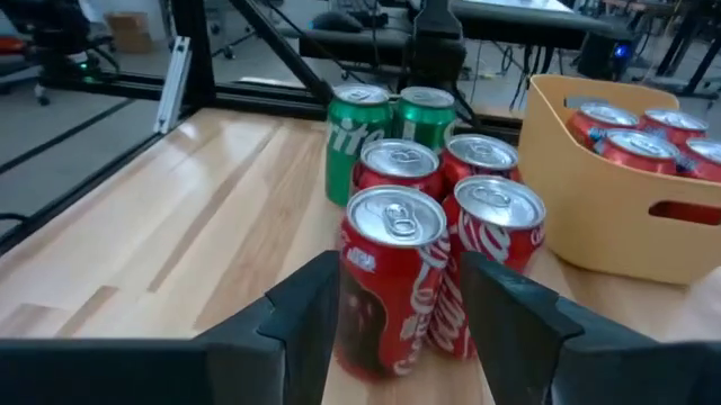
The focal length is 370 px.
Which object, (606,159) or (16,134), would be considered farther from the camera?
(16,134)

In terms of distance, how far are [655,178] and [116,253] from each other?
0.453 m

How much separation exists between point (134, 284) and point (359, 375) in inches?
7.85

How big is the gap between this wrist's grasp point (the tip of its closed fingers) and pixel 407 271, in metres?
0.077

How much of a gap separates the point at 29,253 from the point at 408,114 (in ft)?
1.183

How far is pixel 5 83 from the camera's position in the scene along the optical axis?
267.9 centimetres

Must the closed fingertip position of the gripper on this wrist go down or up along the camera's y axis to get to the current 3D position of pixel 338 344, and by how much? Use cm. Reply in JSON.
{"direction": "down", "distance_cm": 7.4}

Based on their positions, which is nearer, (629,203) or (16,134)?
(629,203)

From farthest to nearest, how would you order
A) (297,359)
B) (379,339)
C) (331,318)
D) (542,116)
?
(542,116)
(379,339)
(331,318)
(297,359)

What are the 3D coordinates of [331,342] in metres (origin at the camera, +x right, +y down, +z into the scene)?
(-0.009, 0.035, 0.093)

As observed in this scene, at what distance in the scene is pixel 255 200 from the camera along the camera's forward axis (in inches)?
15.99

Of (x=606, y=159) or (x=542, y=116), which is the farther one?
(x=542, y=116)

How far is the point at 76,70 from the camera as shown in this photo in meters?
0.617

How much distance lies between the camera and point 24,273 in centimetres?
29.4

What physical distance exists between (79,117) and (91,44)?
2.353 m

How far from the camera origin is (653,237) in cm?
31.3

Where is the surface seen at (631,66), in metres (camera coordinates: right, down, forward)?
(3.140, -1.637, 4.271)

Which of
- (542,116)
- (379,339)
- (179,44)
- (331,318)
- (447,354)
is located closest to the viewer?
(331,318)

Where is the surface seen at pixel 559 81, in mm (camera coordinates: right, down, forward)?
(251, -161, 470)

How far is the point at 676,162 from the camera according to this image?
306 millimetres

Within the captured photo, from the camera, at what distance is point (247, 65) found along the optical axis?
3.424 m

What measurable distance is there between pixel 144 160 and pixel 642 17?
5361 millimetres

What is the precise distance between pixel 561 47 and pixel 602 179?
0.767 meters

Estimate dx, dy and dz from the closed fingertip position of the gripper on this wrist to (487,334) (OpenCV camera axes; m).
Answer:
(0.019, 0.013, -0.022)

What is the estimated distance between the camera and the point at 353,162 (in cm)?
36.2

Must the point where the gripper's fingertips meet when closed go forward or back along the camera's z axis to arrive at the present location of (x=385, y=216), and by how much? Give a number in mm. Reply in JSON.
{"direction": "forward", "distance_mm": 89}

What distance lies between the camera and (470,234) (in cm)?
20.7
